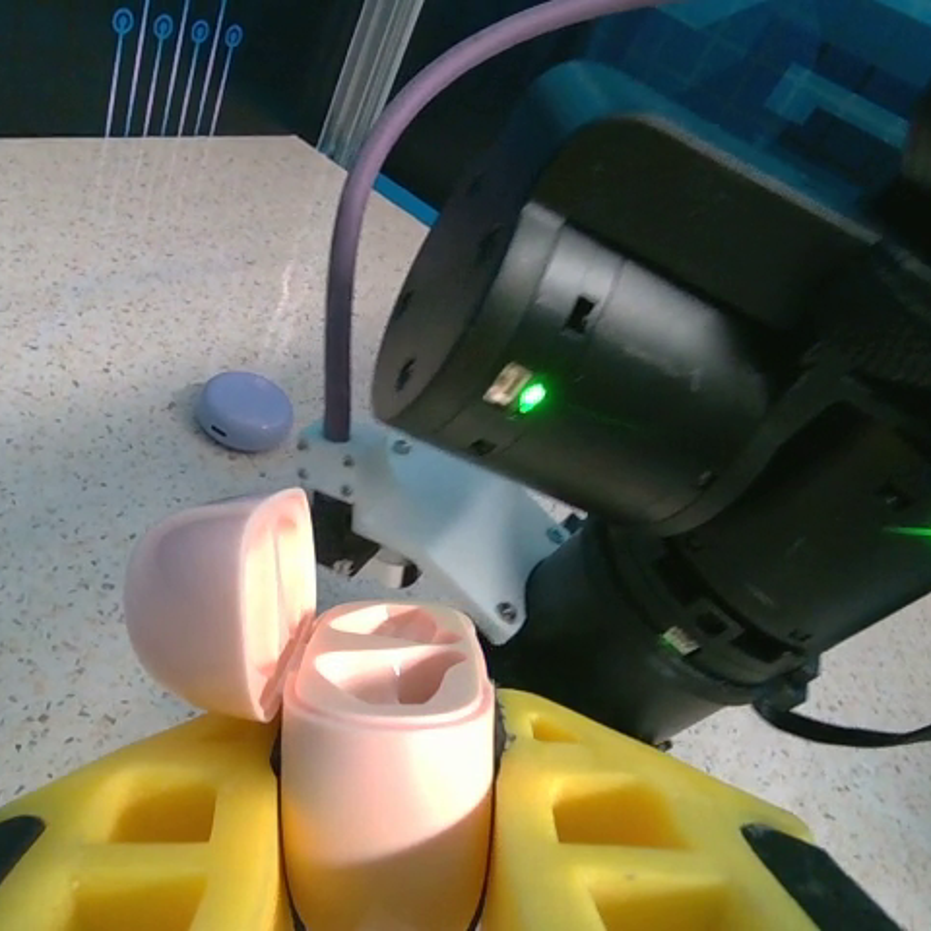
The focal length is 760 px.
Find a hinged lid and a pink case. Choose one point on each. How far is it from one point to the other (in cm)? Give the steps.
Hinged lid: at (220, 590), depth ~ 7.2 cm
Pink case: at (381, 683), depth ~ 8.0 cm
Gap in the image plane ~ 1.9 cm
Depth gap = 8.0 - 7.2 = 0.8 cm
Distance = sqrt(gap in the image plane**2 + depth gap**2) = sqrt(1.9**2 + 0.8**2) = 2.1 cm
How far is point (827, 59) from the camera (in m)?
0.55
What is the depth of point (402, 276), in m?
0.60
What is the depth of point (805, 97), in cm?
56.4
